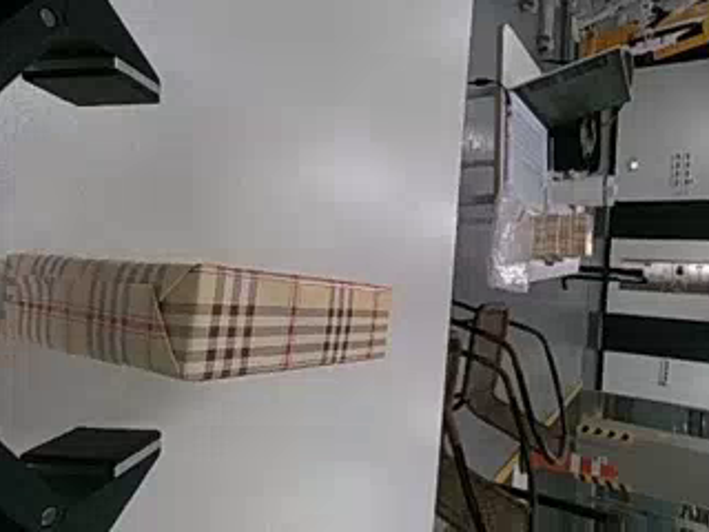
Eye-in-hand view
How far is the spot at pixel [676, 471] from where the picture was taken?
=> 637.7 cm
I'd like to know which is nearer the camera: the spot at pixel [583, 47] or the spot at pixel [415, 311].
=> the spot at pixel [415, 311]
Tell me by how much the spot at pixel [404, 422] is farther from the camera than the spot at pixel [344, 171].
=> 10.6 cm
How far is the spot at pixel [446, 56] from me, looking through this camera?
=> 51.5 cm
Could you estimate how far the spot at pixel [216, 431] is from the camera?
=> 27.3 cm
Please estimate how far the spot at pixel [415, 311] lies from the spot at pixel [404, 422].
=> 10.9 cm
